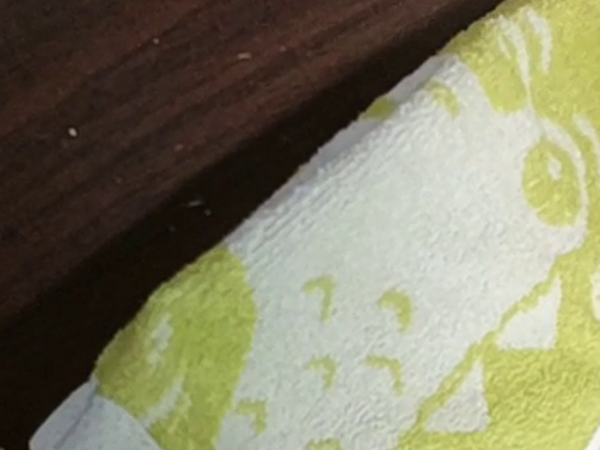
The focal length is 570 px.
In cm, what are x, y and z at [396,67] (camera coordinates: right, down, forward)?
(2.5, -4.1, 14.4)

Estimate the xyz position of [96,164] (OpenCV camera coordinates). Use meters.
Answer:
(-0.042, -0.013, 0.114)

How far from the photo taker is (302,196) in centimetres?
11.4

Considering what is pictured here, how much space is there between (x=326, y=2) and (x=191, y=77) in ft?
0.13

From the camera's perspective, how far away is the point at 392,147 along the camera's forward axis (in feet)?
0.40

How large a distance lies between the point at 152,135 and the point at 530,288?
101 millimetres

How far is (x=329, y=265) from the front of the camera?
0.380 feet

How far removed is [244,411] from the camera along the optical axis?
0.11 metres

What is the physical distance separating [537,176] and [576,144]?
21 mm

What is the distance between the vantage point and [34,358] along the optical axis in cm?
10.7

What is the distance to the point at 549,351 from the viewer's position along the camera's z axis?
144mm

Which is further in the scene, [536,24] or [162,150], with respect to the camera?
[536,24]

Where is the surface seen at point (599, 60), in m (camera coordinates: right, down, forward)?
(0.089, -0.051, 0.152)

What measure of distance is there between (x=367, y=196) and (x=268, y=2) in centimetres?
5.3

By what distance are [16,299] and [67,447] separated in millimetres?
36

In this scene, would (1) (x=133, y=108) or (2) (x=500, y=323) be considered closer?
(1) (x=133, y=108)

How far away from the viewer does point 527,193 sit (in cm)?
14.2

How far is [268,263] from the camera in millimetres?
109

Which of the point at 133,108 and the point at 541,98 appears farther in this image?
the point at 541,98

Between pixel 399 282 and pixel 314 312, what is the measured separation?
0.072ft

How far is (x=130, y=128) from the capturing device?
11.7cm
